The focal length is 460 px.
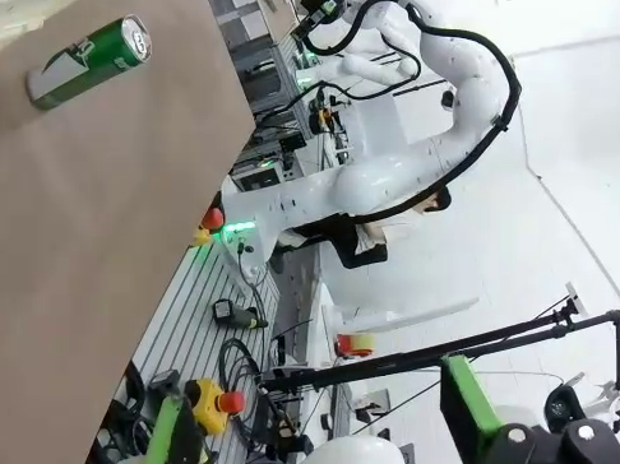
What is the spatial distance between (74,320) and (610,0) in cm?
488.2

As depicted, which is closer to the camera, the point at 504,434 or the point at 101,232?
the point at 504,434

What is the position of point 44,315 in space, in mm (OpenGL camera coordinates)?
(-246, -77, -374)

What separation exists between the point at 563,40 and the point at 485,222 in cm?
195.5

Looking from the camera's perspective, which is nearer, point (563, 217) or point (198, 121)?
point (198, 121)

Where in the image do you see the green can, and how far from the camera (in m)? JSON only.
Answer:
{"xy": [91, 61], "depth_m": 0.386}

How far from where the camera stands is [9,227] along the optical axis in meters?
0.356

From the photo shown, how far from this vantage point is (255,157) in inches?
125.83

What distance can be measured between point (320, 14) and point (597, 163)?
417.0cm

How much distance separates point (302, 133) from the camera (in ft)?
9.073

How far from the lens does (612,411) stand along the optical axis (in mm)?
973

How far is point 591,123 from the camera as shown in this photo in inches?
159.57

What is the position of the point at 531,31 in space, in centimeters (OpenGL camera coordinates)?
(209.0, 189.0, -372.4)

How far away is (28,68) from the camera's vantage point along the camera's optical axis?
0.410 meters

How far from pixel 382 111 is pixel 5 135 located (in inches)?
106.63

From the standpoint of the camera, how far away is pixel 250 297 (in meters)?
1.174

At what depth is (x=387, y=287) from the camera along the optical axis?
381.2cm

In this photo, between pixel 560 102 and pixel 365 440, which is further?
pixel 560 102
